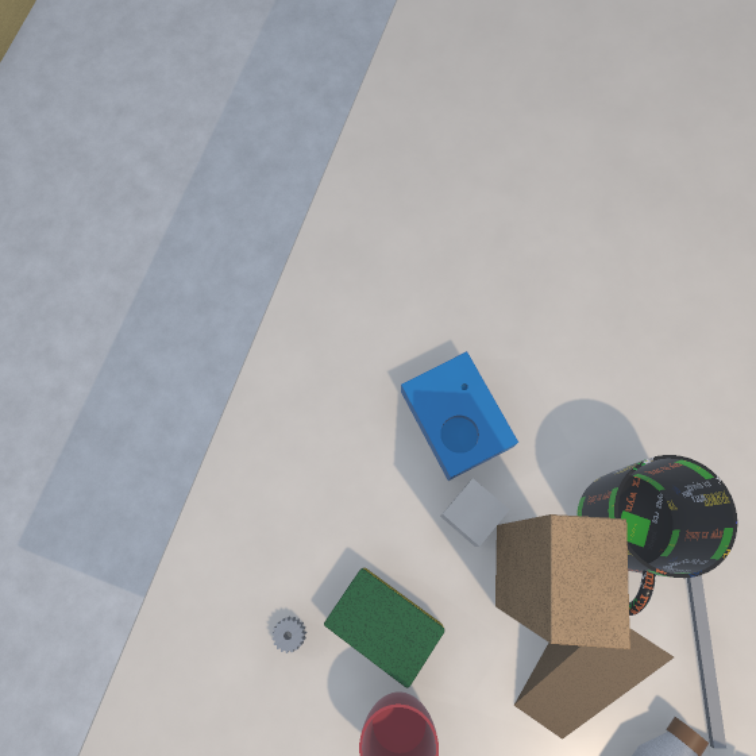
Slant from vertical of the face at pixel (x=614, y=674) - 40 degrees
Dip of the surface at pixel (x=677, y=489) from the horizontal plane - 89 degrees
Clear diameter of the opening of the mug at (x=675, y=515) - 87 mm
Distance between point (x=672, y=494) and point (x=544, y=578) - 256 mm
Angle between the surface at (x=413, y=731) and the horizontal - 0 degrees
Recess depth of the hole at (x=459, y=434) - 11 mm
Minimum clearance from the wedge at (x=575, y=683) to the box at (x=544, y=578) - 17 mm
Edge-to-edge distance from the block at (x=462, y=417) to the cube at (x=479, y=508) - 10 mm
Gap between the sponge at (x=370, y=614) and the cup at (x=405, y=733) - 6 mm
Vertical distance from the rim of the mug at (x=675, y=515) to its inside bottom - 112 mm
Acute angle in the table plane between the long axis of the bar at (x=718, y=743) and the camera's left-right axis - 88 degrees
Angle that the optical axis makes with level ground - 76 degrees
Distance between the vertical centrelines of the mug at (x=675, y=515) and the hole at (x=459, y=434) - 174 mm
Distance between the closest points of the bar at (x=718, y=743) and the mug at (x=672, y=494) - 17 mm
